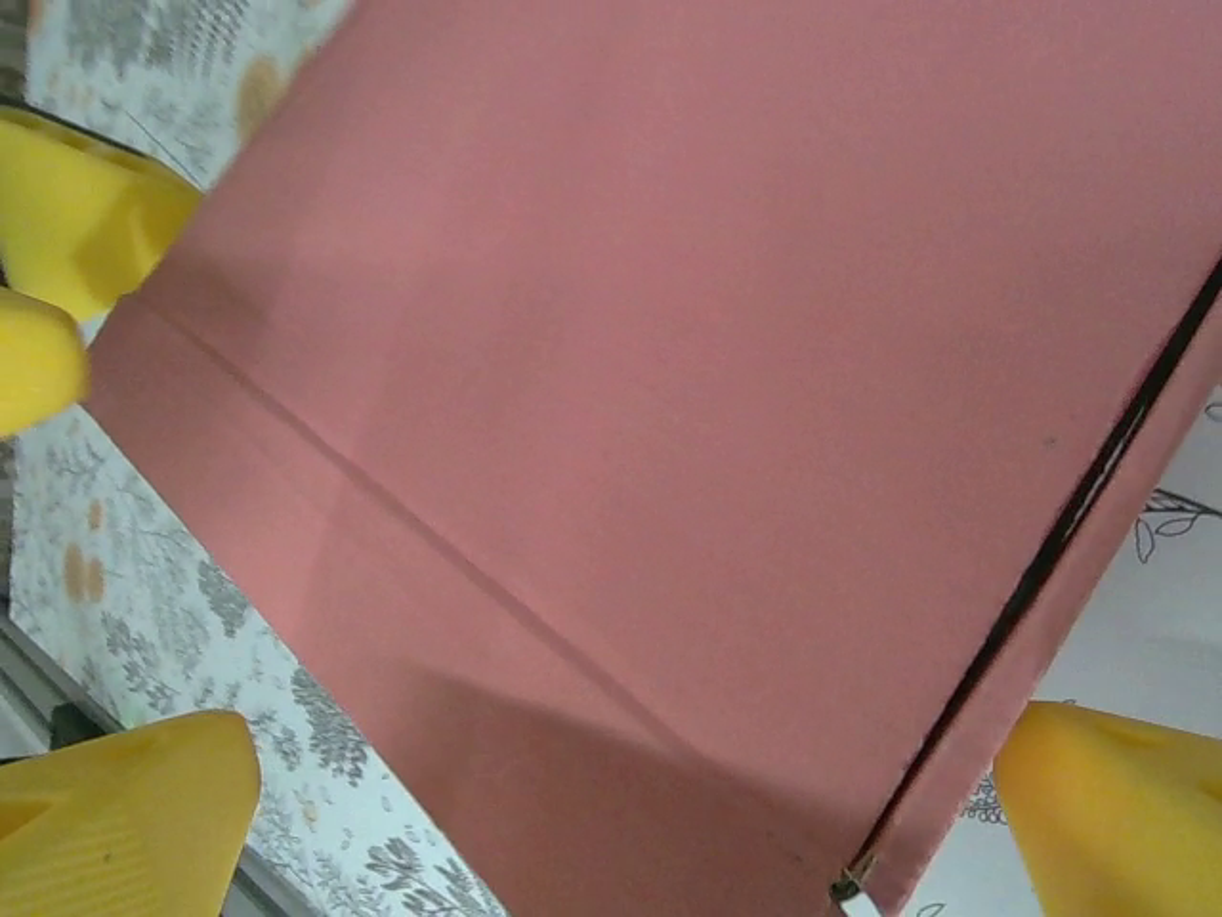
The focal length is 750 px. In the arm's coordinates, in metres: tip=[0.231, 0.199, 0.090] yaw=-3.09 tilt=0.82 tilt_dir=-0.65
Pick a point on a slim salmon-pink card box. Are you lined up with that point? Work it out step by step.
Slim salmon-pink card box: pixel (676, 392)
Spot straight below the gripper: (625, 742)
Gap right in the picture ≈ 0.000 m
Gap up in the picture ≈ 0.045 m
Picture right, in the arm's axes = (cos(yaw), sin(yaw)) = (cos(-3.09), sin(-3.09)) = (-0.999, -0.052)
Picture up, in the arm's axes = (-sin(yaw), cos(yaw)) = (0.052, -0.999)
Move = gap right × picture right + gap up × picture up = 0.000 × (-0.999, -0.052) + 0.045 × (0.052, -0.999) = (0.002, -0.045) m
Goal = tip + move = (0.231, 0.199) + (0.002, -0.045) = (0.233, 0.154) m
Length of the move = √(0.002² + (-0.045)²) = 0.045 m
Lined up (within 0.02 m)? 0.045 ≥ 0.02, so no
